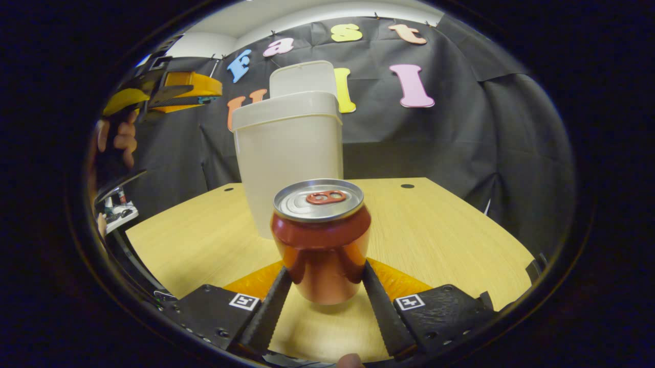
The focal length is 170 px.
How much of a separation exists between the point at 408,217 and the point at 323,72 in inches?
19.02

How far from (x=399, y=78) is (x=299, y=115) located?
2.166 ft

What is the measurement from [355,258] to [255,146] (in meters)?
0.255

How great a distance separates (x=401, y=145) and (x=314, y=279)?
0.712 meters

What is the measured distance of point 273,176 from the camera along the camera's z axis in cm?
27.3

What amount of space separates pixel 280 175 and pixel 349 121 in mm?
548

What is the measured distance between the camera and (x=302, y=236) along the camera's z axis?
0.082 m

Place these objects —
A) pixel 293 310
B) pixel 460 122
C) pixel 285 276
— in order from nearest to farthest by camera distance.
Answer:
pixel 285 276, pixel 293 310, pixel 460 122

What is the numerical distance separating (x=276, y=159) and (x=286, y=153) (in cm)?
2.2

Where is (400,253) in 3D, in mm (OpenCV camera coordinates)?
(120, 121, 241)

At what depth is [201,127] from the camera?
2.773 feet

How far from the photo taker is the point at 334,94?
0.353m

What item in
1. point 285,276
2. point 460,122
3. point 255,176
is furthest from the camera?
point 460,122

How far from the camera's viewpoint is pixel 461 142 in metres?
0.551

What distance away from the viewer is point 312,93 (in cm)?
21.6

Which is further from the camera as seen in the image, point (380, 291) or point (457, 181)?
point (457, 181)

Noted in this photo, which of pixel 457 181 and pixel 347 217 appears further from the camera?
pixel 457 181

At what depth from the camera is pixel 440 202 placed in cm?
41.4

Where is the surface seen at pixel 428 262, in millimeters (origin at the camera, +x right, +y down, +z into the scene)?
(156, 131, 202)

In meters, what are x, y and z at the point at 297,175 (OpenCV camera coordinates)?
(-0.056, -0.029, 0.270)

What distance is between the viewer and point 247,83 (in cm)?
73.7

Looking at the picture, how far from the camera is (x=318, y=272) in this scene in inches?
3.58

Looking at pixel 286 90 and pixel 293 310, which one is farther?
pixel 286 90
